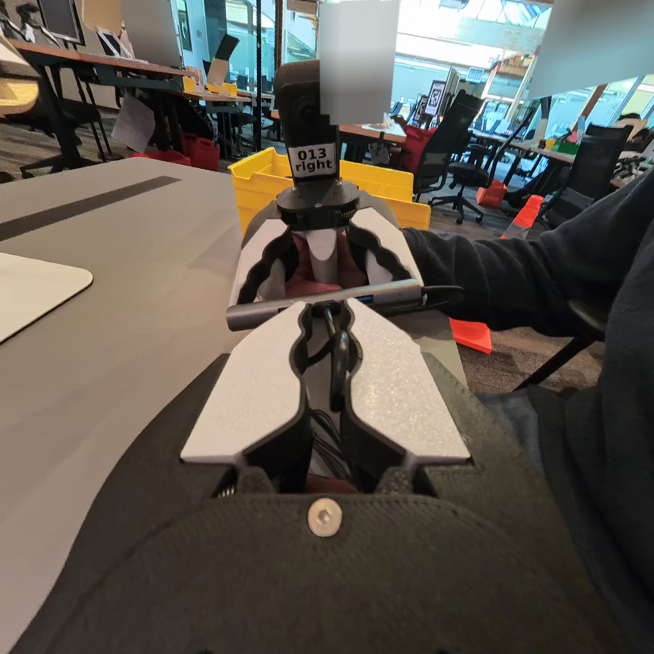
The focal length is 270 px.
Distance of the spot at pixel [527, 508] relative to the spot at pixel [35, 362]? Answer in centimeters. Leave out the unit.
32.2
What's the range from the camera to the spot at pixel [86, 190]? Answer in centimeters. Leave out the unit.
50.7
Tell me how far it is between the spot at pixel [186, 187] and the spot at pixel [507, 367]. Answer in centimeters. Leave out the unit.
152.5
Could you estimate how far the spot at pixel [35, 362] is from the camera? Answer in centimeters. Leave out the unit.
22.2
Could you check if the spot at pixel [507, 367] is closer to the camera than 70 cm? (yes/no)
no
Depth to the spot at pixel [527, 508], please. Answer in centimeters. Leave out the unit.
5.4
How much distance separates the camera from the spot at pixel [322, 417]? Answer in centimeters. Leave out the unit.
21.7
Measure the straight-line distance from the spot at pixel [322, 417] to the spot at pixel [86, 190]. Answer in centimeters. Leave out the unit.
61.9
